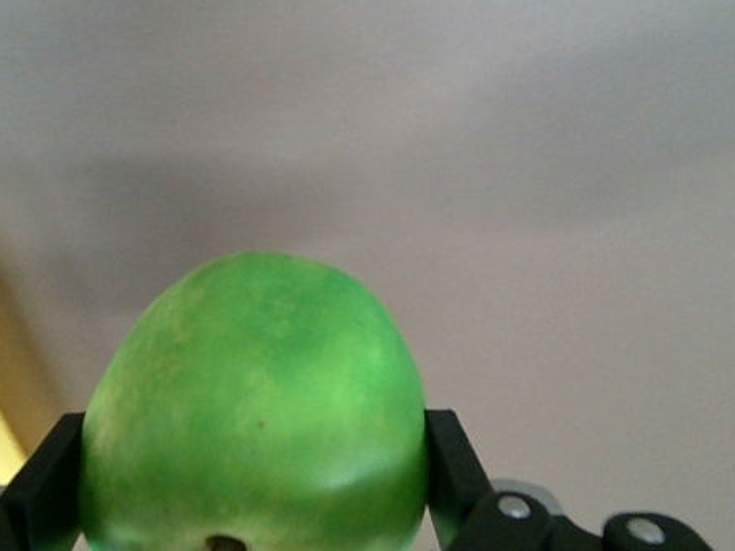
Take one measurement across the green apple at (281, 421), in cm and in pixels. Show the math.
True size ≈ 7.2 cm
Endpoints: (86, 421), (423, 421)
Size in the image = 423 - 86 = 337 px
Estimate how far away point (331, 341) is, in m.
0.132
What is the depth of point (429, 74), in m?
0.277
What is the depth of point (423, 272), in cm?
32.1
